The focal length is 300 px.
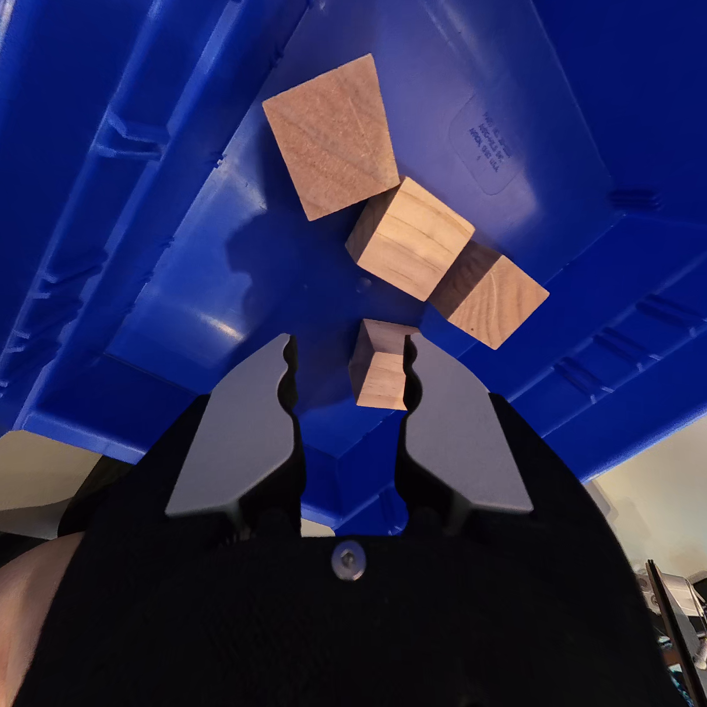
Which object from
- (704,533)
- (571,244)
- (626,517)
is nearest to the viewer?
(571,244)

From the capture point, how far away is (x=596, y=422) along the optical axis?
0.139 meters

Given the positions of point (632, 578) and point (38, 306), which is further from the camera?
point (38, 306)

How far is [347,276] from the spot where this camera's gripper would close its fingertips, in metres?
0.046

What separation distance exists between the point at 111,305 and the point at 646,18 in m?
0.232

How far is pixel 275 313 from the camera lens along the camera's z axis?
0.177 metres

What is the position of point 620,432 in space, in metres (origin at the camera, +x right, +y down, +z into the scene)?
(0.118, 0.035, 0.132)

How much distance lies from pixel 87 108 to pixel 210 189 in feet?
0.272

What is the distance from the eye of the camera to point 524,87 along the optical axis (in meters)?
0.135

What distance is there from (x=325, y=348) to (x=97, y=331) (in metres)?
0.117

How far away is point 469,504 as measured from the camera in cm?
6.2

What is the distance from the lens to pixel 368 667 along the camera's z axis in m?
0.040

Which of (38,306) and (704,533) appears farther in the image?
(704,533)

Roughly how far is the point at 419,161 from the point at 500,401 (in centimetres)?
12.2

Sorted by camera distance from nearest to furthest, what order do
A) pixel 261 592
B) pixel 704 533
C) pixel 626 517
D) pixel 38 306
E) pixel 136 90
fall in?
pixel 261 592 → pixel 136 90 → pixel 38 306 → pixel 626 517 → pixel 704 533

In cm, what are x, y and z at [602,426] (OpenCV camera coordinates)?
(11.5, 3.4, 13.7)

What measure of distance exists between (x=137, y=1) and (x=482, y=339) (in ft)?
0.531

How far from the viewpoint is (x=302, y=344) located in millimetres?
192

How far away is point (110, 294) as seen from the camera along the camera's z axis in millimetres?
128

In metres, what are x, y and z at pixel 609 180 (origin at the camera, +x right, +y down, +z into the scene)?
(0.140, -0.094, 0.162)

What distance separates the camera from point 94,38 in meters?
0.054

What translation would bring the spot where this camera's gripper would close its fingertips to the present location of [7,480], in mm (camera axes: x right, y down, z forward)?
(-258, 102, 77)

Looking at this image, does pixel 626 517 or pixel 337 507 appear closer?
pixel 337 507

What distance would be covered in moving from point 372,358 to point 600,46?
155 millimetres

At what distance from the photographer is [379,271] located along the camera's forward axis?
0.131m

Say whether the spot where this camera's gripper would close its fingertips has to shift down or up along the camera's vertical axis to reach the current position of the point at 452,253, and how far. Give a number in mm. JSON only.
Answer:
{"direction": "up", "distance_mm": 38}

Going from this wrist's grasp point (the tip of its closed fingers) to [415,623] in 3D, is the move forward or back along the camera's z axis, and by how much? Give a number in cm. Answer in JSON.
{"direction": "back", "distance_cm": 10.2}
